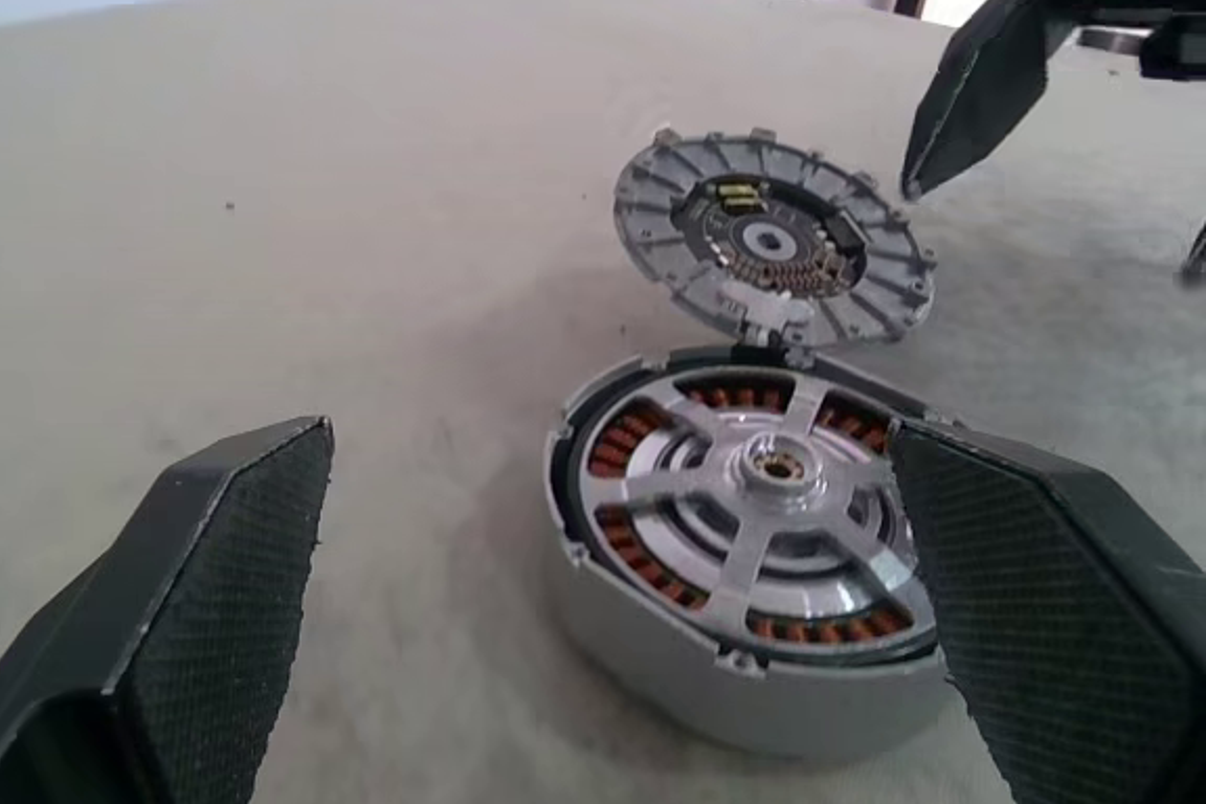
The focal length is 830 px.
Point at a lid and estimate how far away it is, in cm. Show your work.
Location: (779, 246)
Opposite edges: (620, 176), (926, 312)
Size in the image = sqrt((926 - 620)^2 + (312 - 176)^2) = 335 px
Real size ≈ 7.6 cm
Depth = focal length * real size / size in the image = 830 * 7.6 / 335 = 18.8 cm
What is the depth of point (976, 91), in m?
0.194
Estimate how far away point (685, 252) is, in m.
0.184
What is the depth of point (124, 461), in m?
0.180
